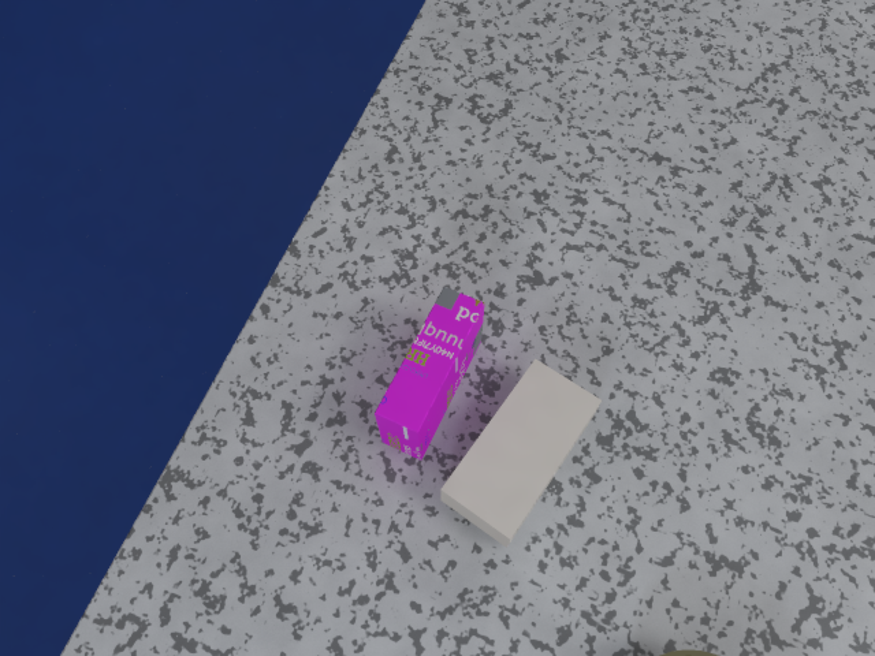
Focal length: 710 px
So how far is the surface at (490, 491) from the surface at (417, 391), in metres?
0.078
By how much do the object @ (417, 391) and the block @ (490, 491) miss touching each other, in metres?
0.027
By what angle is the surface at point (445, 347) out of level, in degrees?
0
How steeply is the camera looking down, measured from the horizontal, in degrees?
63
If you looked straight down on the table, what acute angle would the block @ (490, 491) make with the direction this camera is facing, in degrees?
38
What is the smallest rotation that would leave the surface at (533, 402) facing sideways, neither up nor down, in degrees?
90
